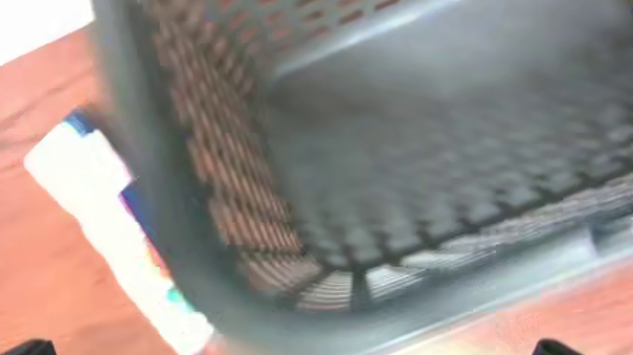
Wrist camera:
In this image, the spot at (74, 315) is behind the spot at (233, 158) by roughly 16cm.
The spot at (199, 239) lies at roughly 18cm from the camera.
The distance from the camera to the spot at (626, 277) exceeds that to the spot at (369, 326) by 26cm.
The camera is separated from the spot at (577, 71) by 44cm.
